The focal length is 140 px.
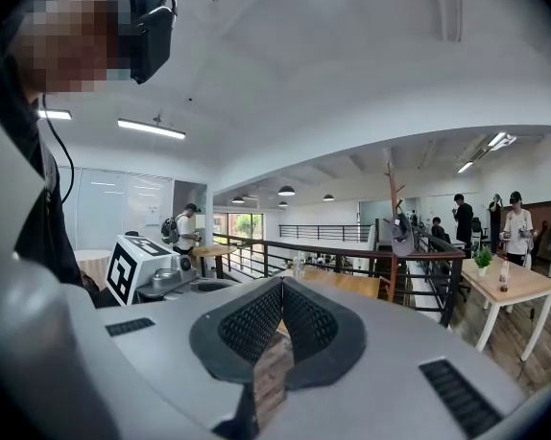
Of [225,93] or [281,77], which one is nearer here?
[281,77]

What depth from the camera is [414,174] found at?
15.303 feet

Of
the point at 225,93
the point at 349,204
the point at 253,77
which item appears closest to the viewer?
the point at 253,77

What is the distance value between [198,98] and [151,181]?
2.140 m

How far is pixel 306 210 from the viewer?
8506mm

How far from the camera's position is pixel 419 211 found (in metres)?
5.127

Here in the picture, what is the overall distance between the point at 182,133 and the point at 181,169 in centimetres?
135.2

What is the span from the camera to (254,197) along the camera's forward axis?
7.068 meters

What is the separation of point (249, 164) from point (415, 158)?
19.587ft

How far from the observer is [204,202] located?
12.327 ft

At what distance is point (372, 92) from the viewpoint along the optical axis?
45.98 inches

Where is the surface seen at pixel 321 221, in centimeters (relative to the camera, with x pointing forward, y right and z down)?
(797.2, 257.4, 12.5)

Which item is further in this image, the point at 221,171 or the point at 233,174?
the point at 221,171

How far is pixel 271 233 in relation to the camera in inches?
349.96

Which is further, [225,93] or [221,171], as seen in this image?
[221,171]

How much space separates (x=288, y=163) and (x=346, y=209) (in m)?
6.163

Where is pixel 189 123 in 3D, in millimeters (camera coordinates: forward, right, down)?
(2775, -2084, -2260)

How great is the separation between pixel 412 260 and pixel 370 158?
16.209ft

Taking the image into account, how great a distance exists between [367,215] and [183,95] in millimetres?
8770

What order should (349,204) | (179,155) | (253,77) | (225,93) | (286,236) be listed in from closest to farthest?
(253,77), (225,93), (179,155), (349,204), (286,236)

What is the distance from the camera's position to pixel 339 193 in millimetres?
6949

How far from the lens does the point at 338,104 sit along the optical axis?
1501 mm

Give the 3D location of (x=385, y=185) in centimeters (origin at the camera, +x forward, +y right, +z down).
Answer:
(551.8, 503.2, -153.0)
